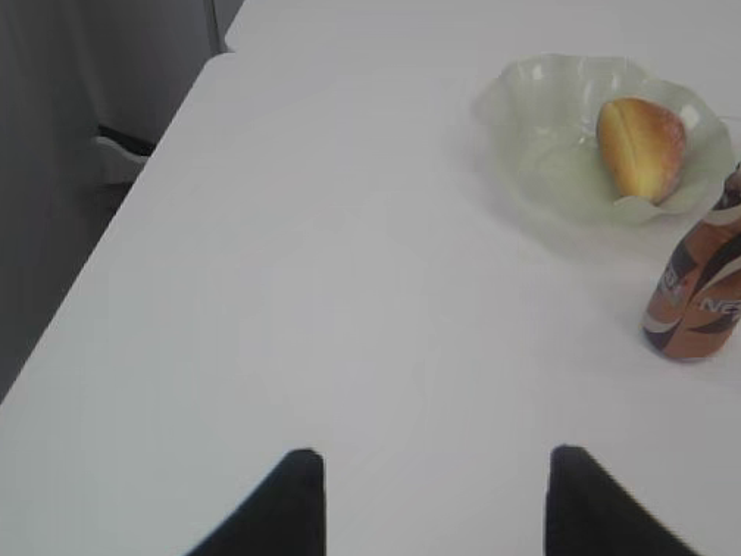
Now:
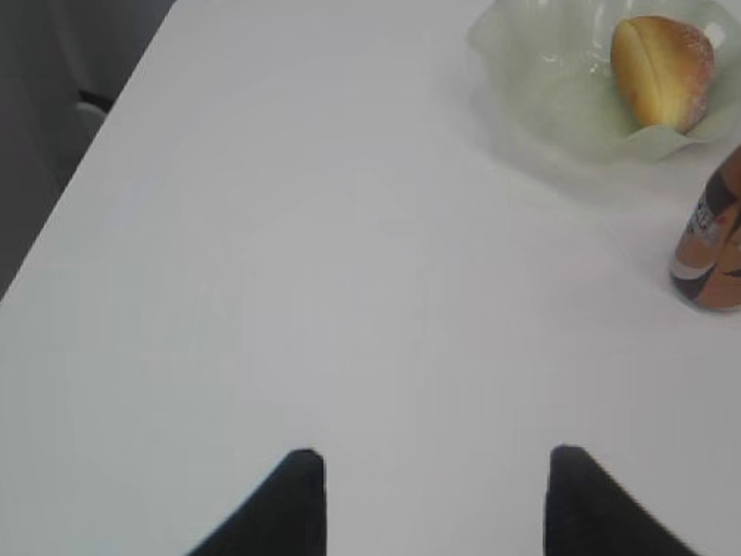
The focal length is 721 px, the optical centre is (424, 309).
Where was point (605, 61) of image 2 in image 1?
[591, 134]
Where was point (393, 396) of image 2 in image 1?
[395, 423]
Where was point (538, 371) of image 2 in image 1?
[523, 407]
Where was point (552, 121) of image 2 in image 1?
[543, 186]
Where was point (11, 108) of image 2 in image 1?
[36, 142]
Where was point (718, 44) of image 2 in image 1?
[692, 126]
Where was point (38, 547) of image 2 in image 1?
[83, 541]
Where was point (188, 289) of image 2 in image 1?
[217, 321]
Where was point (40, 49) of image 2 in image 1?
[66, 88]
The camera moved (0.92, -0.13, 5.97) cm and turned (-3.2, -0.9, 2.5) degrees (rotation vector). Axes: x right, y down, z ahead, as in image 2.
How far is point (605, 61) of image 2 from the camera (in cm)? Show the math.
Match in image 1: (591, 134)
Lens distortion: small
With the camera's turn undone = (591, 134) rotated by (3.2, 0.9, -2.5) degrees = (597, 82)
Parallax in y = 82 - 61 = 21 px
Pixels from centre = 82 - 309 = -227 px
Depth = (focal length * move down - pixels from centre * move ahead) / parallax = (721 * (-0.13) - (-227) * 5.97) / 21 = (-93.73 - (-1355.19)) / 21 = 1261.46 / 21 = 60.1 cm
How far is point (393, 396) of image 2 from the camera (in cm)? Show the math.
Match in image 1: (395, 423)
Lens distortion: small
With the camera's turn undone = (395, 423) rotated by (3.2, 0.9, -2.5) degrees = (411, 383)
Parallax in x = 411 - 393 = 18 px
Pixels from centre = 411 - 424 = -13 px
Depth = (focal length * move right - pixels from centre * move ahead) / parallax = (721 * 0.92 - (-13) * 5.97) / 18 = (663.32 - (-77.61)) / 18 = 740.93 / 18 = 41.2 cm
